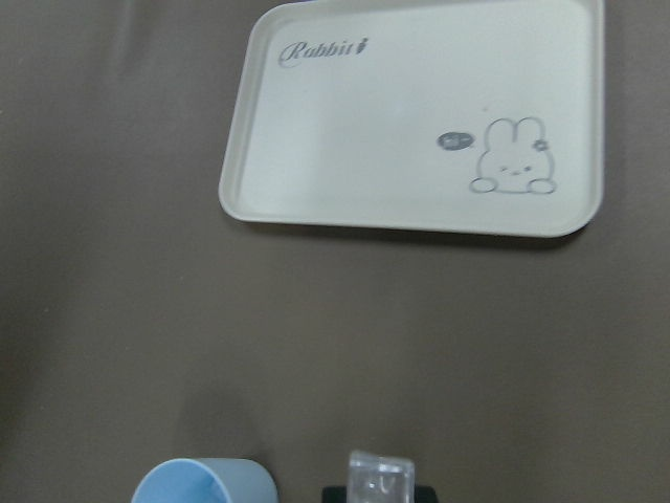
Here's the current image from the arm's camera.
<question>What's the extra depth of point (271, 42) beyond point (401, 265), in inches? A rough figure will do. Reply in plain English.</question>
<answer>Looks like 4in.</answer>
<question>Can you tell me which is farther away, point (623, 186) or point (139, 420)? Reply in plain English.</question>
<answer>Looks like point (139, 420).</answer>
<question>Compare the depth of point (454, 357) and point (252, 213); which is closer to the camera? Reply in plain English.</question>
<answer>Point (454, 357) is closer to the camera.</answer>
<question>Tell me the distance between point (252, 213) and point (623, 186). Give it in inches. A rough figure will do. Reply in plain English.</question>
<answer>Roughly 11in in a straight line.</answer>
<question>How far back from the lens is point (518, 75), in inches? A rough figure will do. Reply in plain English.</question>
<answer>The depth is 15in.</answer>
